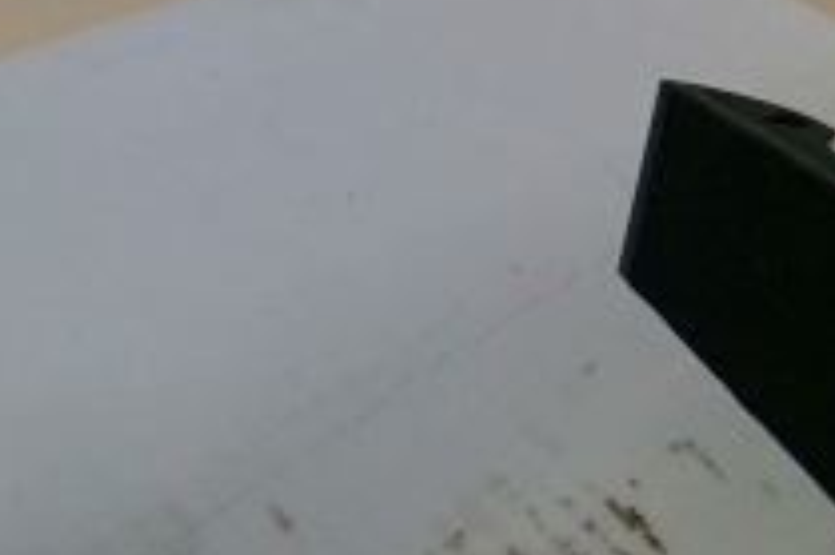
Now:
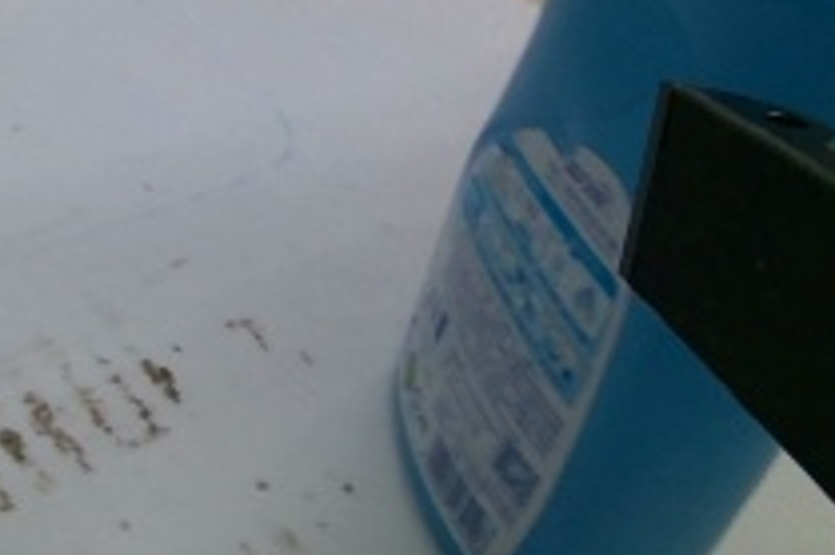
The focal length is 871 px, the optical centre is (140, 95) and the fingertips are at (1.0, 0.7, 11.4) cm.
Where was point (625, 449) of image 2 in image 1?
out of view
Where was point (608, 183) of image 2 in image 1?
out of view
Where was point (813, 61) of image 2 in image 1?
out of view
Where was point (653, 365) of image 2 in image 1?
out of view
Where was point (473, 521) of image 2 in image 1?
out of view
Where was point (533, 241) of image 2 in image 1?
out of view
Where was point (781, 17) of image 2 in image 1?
out of view
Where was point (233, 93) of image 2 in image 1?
[550, 140]
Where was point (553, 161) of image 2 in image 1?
out of view
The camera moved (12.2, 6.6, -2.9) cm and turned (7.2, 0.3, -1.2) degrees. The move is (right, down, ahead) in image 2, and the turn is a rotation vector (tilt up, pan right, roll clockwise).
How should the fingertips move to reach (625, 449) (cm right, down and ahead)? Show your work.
In image 1: out of view, so can't triangulate
Estimated depth ≈ 15.7 cm
Right of the camera = (x - centre x) × depth / focal length = (625 - 140) × 15.7 / 871 = 8.7 cm
Down from the camera = (y - centre y) × depth / focal length = (449 - 95) × 15.7 / 871 = 6.4 cm
Offset = (right, down, depth) - fingertips = (8.7, 6.4, 15.7) - (1.0, 0.7, 11.4) = (7.7, 5.7, 4.3) cm
Between the fingers? no
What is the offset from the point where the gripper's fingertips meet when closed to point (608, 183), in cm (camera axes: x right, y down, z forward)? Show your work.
In image 1: out of view, so can't triangulate
Estimated depth ≈ 14.6 cm
Right of the camera = (x - centre x) × depth / focal length = (608 - 140) × 14.6 / 871 = 7.8 cm
Down from the camera = (y - centre y) × depth / focal length = (183 - 95) × 14.6 / 871 = 1.5 cm
Offset = (right, down, depth) - fingertips = (7.8, 1.5, 14.6) - (1.0, 0.7, 11.4) = (6.8, 0.8, 3.2) cm
Between the fingers? no
